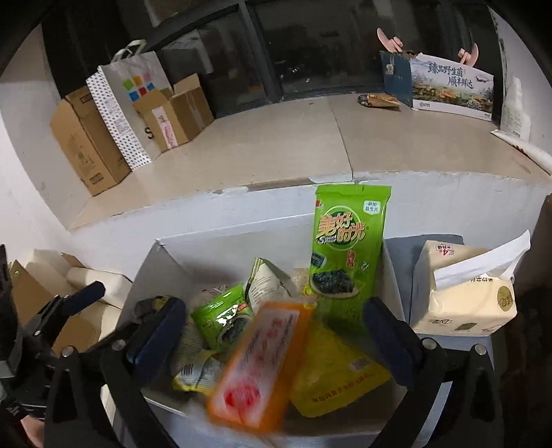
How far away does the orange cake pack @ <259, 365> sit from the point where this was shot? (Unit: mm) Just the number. 145
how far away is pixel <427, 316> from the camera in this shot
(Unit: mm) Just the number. 158
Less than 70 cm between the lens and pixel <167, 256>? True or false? True
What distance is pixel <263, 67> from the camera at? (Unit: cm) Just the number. 55.2
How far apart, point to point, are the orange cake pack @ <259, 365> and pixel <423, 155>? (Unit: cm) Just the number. 33.0
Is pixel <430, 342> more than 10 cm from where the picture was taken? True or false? False
